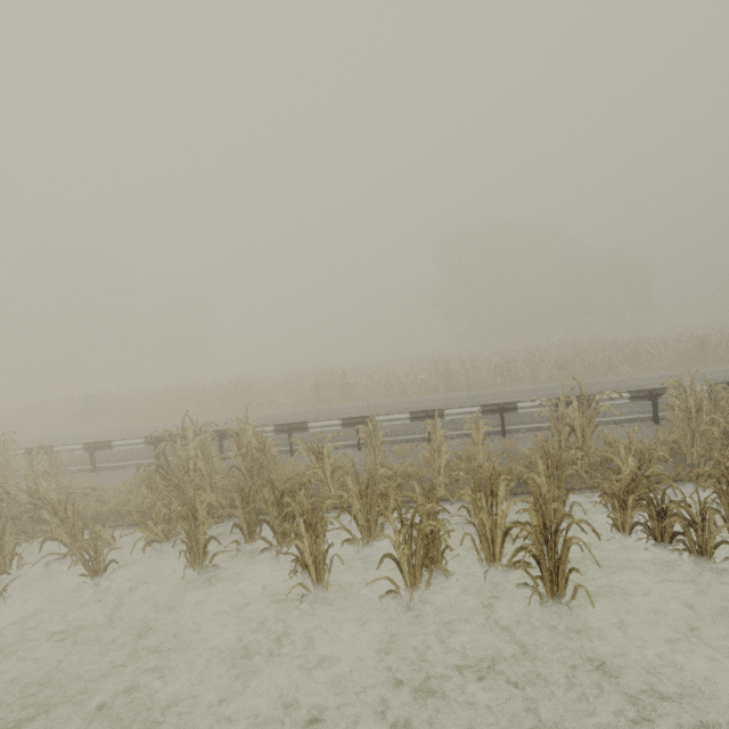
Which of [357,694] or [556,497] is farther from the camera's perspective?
[556,497]

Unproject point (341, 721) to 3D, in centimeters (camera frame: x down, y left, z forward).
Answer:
(363, 24, 371)

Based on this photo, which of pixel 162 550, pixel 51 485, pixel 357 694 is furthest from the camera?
pixel 51 485

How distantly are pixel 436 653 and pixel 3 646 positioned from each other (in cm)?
622

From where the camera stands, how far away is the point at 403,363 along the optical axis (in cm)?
3422

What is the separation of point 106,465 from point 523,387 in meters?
16.8

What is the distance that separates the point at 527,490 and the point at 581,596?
2231 mm

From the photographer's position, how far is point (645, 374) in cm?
1822

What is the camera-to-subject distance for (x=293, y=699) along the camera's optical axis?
4.00 meters

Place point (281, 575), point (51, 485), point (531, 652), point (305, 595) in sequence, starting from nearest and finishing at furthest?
point (531, 652), point (305, 595), point (281, 575), point (51, 485)

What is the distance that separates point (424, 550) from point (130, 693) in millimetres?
3898

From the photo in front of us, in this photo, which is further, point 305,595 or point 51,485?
point 51,485

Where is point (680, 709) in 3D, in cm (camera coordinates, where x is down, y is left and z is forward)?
(329, -302, 348)

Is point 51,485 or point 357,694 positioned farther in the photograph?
point 51,485

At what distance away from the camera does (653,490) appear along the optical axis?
5.57 meters

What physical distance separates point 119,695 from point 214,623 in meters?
1.24

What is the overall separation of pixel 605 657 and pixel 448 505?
10.6 feet

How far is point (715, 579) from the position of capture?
4719 millimetres

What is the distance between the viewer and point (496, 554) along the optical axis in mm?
5051

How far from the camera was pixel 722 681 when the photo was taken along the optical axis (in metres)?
3.69
